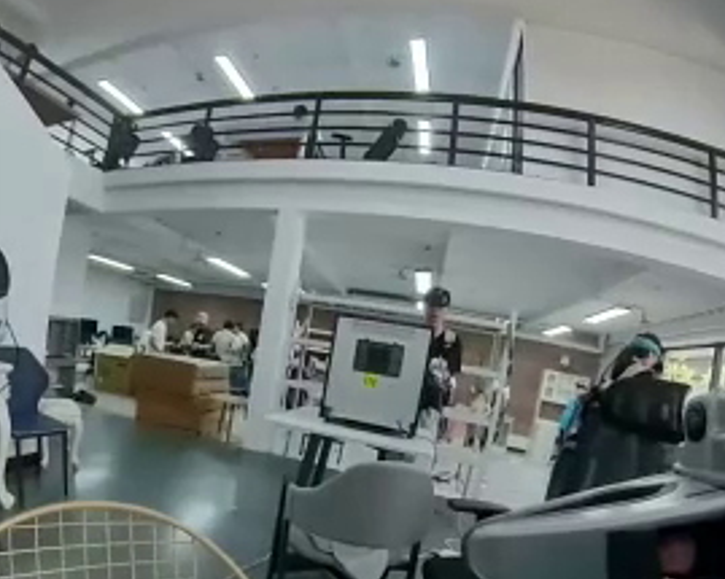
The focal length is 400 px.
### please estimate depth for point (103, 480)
200.5 centimeters

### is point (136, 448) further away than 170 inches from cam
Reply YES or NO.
NO

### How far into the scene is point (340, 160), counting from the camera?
371.1 centimeters

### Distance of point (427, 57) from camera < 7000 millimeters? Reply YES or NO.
YES

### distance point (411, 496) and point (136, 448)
270.8 centimeters

